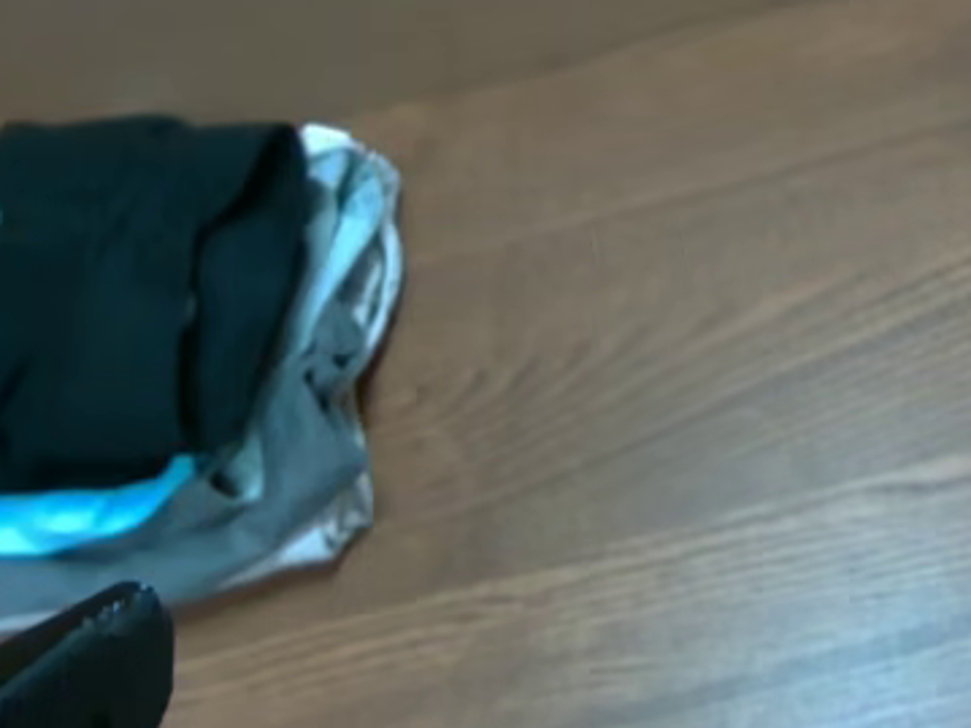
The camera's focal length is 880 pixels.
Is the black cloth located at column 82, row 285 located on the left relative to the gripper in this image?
yes

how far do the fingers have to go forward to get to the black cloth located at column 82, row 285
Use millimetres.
292

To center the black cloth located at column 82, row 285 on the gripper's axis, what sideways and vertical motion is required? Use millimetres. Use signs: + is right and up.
(-232, -87)

